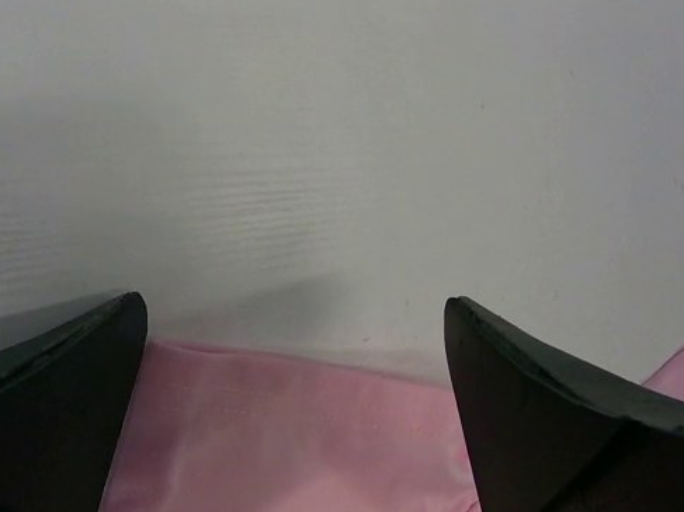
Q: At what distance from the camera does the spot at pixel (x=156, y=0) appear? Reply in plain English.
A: About 15.2 centimetres.
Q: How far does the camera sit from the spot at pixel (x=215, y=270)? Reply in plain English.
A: Approximately 16.6 centimetres.
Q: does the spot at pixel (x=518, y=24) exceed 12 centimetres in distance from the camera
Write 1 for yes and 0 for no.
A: 1
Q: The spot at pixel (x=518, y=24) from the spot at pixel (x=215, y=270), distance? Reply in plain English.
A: approx 21.4 centimetres
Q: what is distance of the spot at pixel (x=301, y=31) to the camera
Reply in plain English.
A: Roughly 18.7 centimetres.
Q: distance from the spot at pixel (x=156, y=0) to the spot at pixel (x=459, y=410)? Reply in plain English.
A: Best guess: 13.7 centimetres.
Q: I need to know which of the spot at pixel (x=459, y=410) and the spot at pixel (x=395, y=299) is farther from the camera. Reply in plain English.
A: The spot at pixel (x=395, y=299) is further away.
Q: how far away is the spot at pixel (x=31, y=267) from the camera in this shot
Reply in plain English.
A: Around 13.1 centimetres.
